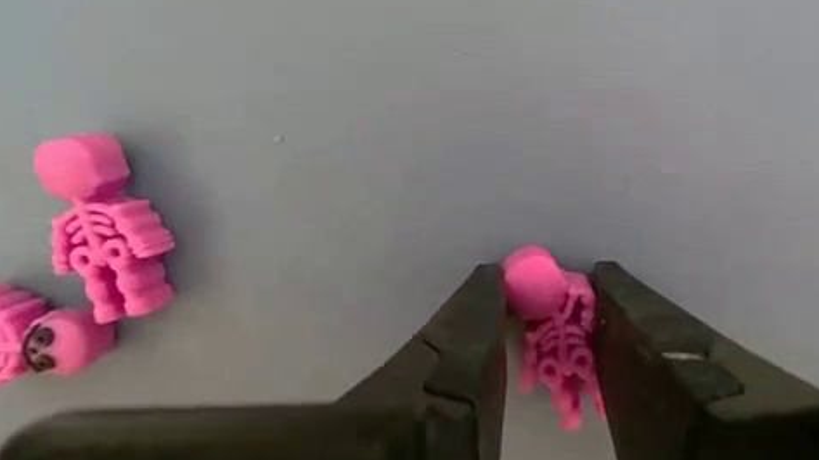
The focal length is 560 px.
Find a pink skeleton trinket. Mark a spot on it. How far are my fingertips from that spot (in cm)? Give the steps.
Where the fingertips would meet: pixel (546, 301), depth: about 10.9 cm
Pink skeleton trinket: pixel (111, 239), depth: about 9.8 cm
Ahead = object depth - fingertip depth = 9.8 - 10.9 = -1.1 cm
Right of the fingertips: about -7.8 cm
Down from the fingertips: about -1.2 cm
Total distance = sqrt(ahead^2 + right^2 + down^2) = sqrt((-1.1)^2 + (-7.8)^2 + (-1.2)^2) = 8.0 cm
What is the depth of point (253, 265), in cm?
10.8
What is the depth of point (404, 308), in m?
0.11
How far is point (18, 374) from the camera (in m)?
0.10
